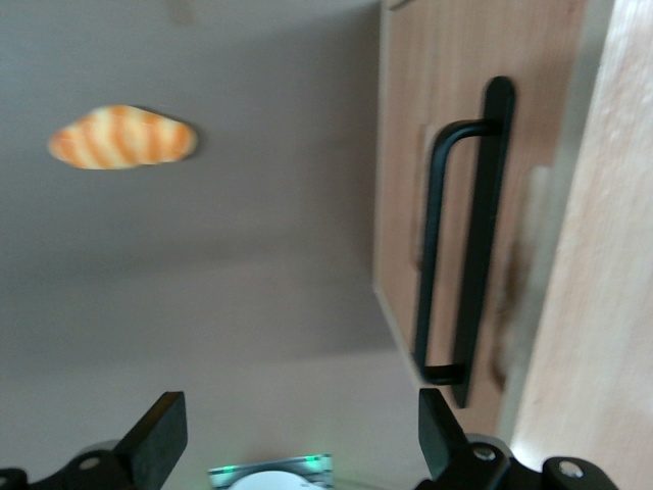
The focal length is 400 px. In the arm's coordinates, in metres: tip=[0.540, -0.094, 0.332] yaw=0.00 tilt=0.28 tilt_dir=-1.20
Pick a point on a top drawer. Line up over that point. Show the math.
Top drawer: at (408, 153)
Where the gripper would land: (287, 178)
Offset right in the picture ≈ 0.108 m
Offset up in the picture ≈ 0.047 m
Picture right, in the arm's axes = (cos(yaw), sin(yaw)) = (cos(0.00), sin(0.00)) = (1.000, 0.000)
Picture up, in the arm's axes = (-sin(yaw), cos(yaw)) = (0.000, 1.000)
Move = offset right · picture right + offset up · picture up = 0.108 · (1.000, 0.000) + 0.047 · (0.000, 1.000) = (0.108, 0.047) m
Goal = tip + move = (0.540, -0.094) + (0.108, 0.047) = (0.648, -0.047) m
Distance to move = √(0.108² + 0.047²) = 0.118 m
Lined up before moving (within 0.02 m)? 0.118 ≥ 0.02, so no
